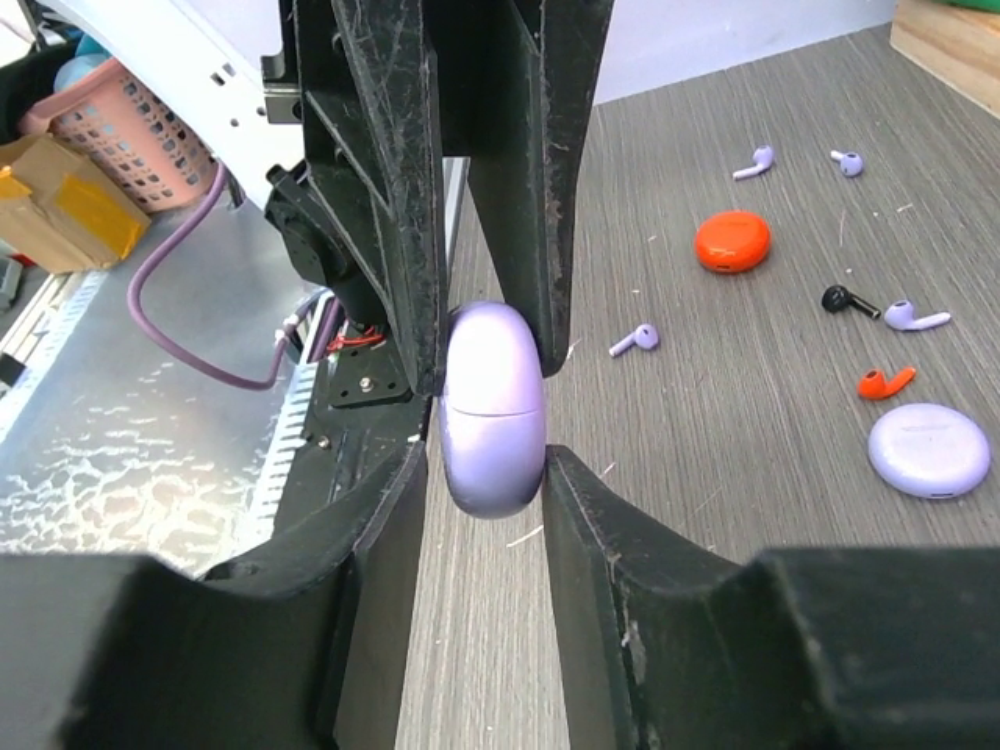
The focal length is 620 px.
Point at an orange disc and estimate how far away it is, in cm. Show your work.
Position in the image: (735, 238)
Edge pixels: (696, 242), (769, 242)
Span in the image = 769 - 696 = 73 px
True span ≈ 4.7 cm
Depth = focal length · true span / span in the image = 620 · 4.7 / 73 = 39.9 cm
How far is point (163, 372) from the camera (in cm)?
57.6
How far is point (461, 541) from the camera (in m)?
0.367
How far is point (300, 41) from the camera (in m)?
0.149
